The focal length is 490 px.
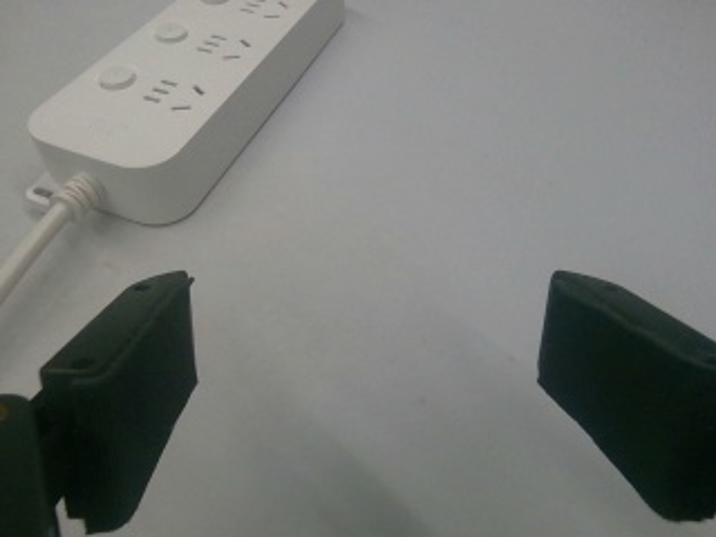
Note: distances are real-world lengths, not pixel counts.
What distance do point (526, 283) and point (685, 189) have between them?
0.343 feet

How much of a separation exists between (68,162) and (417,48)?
0.685 feet

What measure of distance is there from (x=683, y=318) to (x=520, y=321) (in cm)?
6.2

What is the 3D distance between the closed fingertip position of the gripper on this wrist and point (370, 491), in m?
0.07

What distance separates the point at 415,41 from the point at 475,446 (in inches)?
9.54

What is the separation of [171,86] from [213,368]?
122mm

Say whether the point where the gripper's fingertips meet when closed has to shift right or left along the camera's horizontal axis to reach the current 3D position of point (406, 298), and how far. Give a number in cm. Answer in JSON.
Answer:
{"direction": "right", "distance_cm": 1.9}

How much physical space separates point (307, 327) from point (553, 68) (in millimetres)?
227

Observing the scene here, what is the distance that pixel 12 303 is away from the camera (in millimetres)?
165

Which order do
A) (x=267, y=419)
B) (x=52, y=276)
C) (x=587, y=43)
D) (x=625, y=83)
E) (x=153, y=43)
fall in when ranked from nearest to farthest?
(x=267, y=419) → (x=52, y=276) → (x=153, y=43) → (x=625, y=83) → (x=587, y=43)

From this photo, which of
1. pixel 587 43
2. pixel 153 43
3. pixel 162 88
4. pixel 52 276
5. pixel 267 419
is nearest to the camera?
pixel 267 419

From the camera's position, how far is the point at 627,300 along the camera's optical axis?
8.6 centimetres

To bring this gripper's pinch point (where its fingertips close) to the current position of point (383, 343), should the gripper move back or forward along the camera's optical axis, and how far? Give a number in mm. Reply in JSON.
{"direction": "forward", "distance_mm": 59}

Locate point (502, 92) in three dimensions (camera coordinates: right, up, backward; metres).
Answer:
(0.078, 0.096, -0.274)

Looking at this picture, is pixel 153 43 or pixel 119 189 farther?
pixel 153 43

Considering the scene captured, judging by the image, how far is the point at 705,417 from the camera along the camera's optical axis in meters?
0.07

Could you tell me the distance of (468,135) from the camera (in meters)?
0.25

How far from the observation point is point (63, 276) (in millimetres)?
175

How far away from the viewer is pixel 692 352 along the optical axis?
2.81 inches

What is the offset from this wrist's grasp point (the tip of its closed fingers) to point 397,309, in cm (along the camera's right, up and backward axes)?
(1.6, -0.9, -6.8)

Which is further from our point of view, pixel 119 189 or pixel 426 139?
pixel 426 139

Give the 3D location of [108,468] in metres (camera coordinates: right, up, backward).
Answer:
(-0.034, -0.027, -0.063)

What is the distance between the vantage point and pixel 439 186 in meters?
0.22

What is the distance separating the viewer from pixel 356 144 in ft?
0.77

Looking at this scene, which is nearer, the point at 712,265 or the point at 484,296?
the point at 484,296

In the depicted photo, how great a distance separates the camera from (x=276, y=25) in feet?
0.77

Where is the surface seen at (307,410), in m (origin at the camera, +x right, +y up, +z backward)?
(-0.016, -0.045, -0.154)
